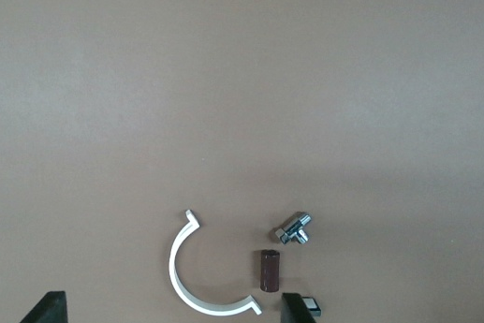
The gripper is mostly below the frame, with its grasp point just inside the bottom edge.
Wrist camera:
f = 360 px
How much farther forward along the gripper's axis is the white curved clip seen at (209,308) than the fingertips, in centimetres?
Roughly 40.1 centimetres ahead of the tips.

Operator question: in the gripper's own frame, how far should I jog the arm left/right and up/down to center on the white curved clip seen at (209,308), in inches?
Shift 1.2 inches to the right and 7.3 inches down.

